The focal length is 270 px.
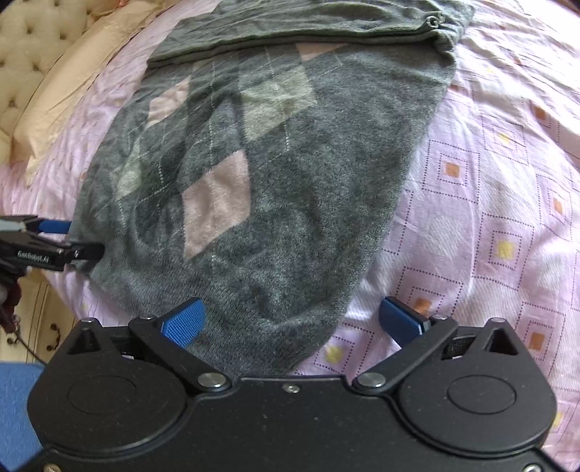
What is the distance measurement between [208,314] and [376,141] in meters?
0.157

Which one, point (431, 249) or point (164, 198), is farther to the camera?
point (164, 198)

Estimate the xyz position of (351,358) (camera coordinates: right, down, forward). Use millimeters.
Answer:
(31, 66, 137)

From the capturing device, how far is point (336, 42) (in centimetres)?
21.3

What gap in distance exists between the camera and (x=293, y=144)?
18.0 centimetres

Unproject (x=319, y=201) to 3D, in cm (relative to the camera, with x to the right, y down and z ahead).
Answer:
(1.5, -2.3, 16.3)

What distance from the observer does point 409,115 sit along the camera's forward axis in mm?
159

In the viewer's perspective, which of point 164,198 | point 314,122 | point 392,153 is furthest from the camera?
point 164,198

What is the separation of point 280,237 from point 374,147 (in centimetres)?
8.4

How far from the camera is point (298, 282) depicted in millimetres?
155

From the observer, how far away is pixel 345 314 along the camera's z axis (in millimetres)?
144

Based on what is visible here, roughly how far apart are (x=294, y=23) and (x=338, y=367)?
0.326m

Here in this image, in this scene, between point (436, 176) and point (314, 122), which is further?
point (314, 122)

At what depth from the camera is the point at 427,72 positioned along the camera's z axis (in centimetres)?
17.0

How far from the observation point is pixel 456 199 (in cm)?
14.1

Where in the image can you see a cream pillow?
[62, 91]

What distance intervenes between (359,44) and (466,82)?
4.17 inches

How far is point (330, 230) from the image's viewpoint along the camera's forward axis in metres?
0.156

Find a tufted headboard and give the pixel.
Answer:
[33,47]
